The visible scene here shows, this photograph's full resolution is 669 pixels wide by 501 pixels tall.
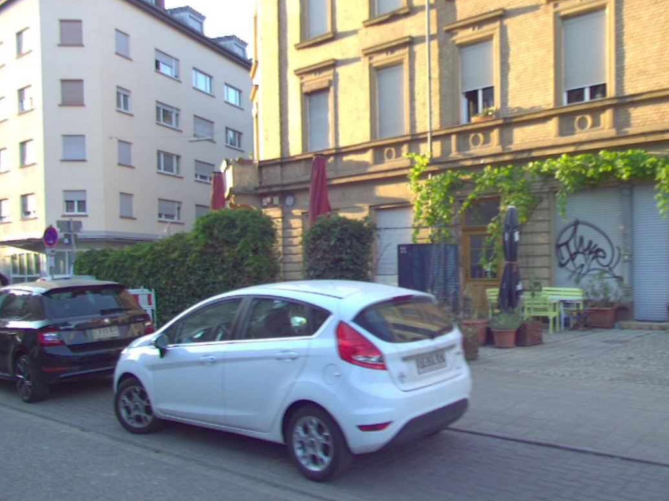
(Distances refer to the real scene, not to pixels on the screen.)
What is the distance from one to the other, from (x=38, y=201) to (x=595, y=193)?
29140 millimetres

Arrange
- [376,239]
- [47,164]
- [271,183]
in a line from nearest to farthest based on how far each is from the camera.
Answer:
[376,239], [271,183], [47,164]

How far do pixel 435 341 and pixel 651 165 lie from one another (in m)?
10.9

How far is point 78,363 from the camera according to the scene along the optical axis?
813cm

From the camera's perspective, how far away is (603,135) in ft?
47.8

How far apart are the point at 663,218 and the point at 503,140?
431cm

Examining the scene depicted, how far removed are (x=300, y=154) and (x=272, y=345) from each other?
16.6 meters

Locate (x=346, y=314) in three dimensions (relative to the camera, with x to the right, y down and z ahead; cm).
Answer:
(10, 47, 487)

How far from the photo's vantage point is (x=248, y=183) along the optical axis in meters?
22.7

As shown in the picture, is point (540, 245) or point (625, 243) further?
point (540, 245)

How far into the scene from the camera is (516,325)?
1095 centimetres

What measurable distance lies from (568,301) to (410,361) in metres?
9.81

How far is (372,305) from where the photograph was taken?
4.87m

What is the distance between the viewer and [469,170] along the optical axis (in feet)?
55.9

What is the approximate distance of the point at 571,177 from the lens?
14.6 metres

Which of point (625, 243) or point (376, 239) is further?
point (625, 243)

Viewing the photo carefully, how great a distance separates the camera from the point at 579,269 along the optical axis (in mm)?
15275

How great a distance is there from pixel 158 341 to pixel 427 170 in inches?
504

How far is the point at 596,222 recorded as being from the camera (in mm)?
14953

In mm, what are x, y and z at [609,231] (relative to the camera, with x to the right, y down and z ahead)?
(6415, -447, 14750)

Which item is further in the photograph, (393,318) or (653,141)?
(653,141)

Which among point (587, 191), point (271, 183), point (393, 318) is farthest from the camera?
point (271, 183)

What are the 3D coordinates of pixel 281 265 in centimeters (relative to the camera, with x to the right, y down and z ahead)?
(-101, 28, 1258)
